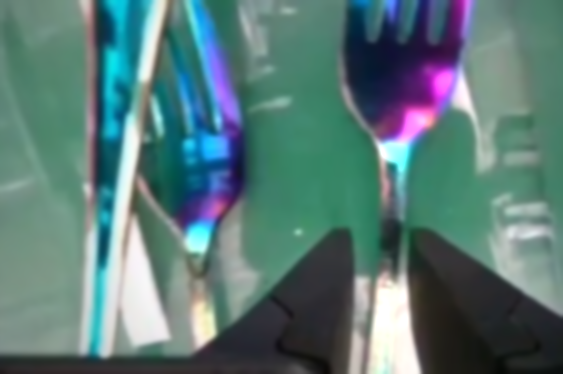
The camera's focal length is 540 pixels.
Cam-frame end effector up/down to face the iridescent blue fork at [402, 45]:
up
